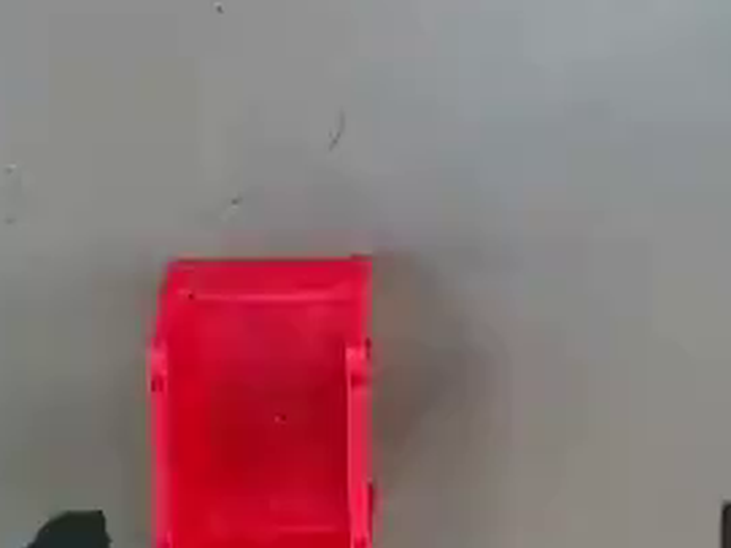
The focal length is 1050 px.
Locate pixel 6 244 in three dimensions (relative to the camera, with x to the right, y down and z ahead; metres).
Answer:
(-0.206, -0.019, 0.634)

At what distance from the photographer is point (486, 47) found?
0.587m

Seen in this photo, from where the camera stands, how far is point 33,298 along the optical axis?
0.638 m

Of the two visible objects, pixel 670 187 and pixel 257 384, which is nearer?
pixel 670 187

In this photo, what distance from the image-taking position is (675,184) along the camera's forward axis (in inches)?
23.29

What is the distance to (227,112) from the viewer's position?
0.608m

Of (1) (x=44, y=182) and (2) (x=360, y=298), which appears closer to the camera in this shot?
(2) (x=360, y=298)

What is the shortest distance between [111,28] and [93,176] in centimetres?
8.6

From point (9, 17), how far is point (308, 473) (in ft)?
1.035

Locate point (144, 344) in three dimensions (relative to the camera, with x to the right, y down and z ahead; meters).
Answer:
(-0.127, 0.039, 0.637)

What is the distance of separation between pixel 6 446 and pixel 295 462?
6.71 inches

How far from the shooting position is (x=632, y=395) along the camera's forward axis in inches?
24.26

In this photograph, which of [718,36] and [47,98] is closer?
[718,36]

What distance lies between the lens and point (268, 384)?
0.629 m

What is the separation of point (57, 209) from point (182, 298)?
0.106 m

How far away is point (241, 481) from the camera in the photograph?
2.109 feet

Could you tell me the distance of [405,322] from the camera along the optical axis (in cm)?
62.1

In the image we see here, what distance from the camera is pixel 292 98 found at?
60.3 cm

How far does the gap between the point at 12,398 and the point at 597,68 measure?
1.288 feet

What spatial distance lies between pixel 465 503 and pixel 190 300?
202 mm

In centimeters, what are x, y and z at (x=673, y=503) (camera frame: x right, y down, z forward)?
(18.4, 13.6, 62.6)
